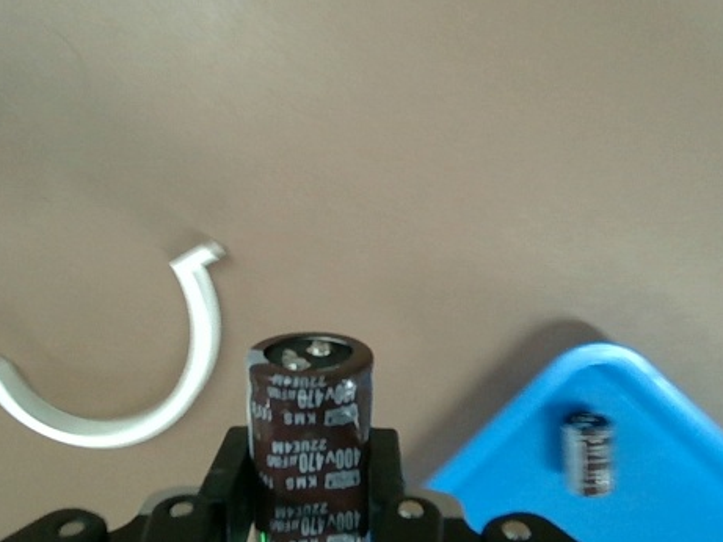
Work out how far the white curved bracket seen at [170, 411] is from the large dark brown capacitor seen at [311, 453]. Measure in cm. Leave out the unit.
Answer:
29.2
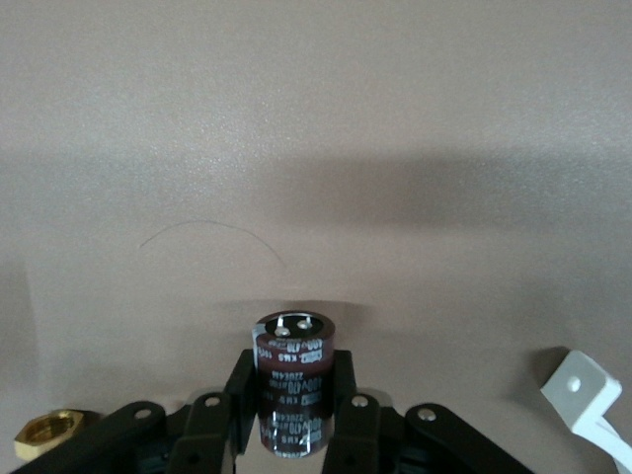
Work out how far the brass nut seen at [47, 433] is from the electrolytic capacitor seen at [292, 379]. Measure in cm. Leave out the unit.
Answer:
13.0
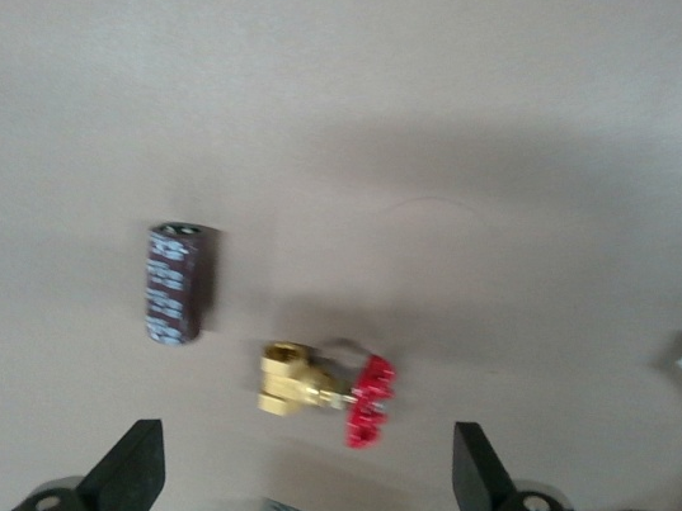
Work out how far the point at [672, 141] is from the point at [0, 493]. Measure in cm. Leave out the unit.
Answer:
46.6
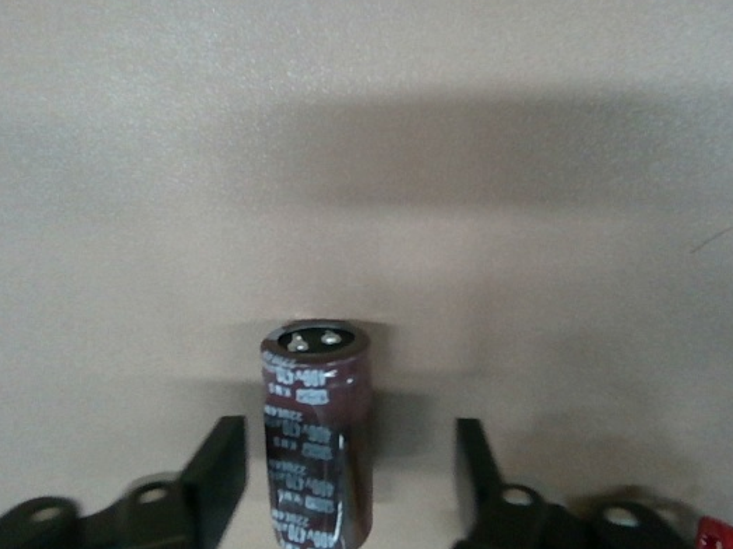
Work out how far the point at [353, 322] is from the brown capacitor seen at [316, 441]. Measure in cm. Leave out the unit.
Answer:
3.7
